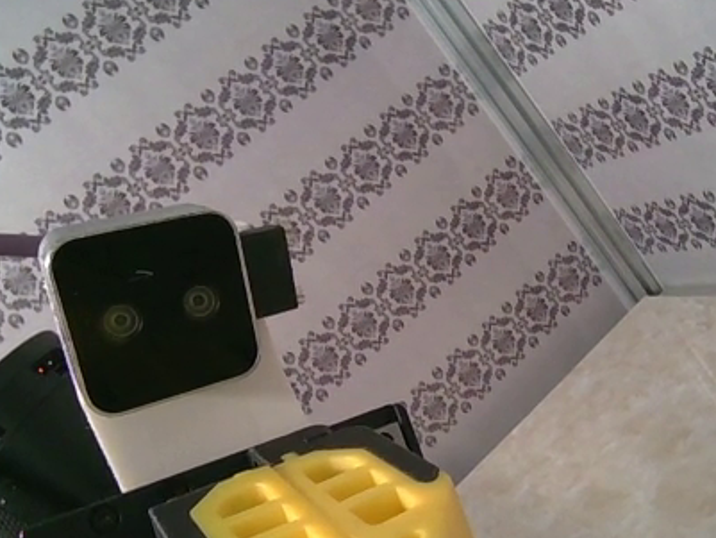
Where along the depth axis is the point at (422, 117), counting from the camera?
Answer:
83.9 centimeters.
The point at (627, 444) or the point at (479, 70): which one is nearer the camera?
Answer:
The point at (627, 444).
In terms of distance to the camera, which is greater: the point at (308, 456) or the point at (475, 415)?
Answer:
The point at (475, 415).
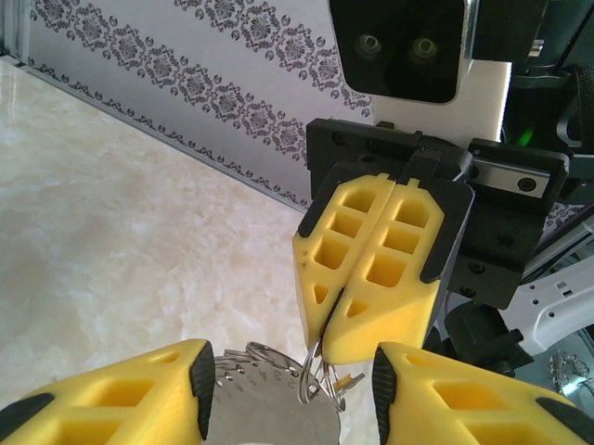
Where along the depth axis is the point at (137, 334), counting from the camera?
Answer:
35.2 centimeters.
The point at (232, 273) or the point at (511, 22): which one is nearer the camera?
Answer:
The point at (511, 22).
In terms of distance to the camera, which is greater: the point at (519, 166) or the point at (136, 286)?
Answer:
The point at (136, 286).
